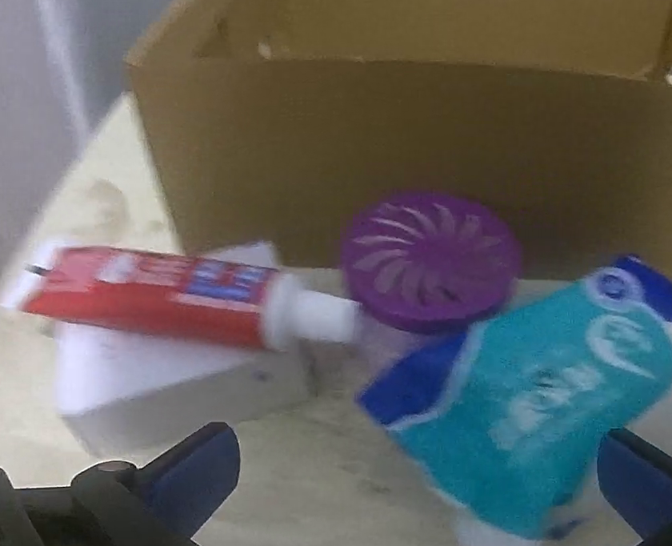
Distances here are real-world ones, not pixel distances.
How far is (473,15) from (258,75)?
0.249 m

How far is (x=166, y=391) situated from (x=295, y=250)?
0.389ft

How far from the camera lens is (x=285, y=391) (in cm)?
24.1

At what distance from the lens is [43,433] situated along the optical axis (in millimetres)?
263

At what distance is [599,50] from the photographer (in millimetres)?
425

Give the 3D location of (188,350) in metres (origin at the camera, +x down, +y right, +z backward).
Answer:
(0.031, -0.061, -0.237)

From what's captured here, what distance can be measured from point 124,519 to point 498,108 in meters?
0.231

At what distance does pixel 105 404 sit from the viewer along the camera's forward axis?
8.96 inches

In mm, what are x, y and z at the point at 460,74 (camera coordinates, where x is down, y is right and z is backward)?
(-87, 52, -246)

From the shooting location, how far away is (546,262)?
11.90 inches

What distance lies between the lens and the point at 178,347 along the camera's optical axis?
0.239 metres

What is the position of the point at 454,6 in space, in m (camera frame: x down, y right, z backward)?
(-0.209, 0.086, -0.428)

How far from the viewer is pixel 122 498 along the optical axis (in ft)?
0.292

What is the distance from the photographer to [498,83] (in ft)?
0.808

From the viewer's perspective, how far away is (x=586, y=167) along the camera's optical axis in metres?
0.265
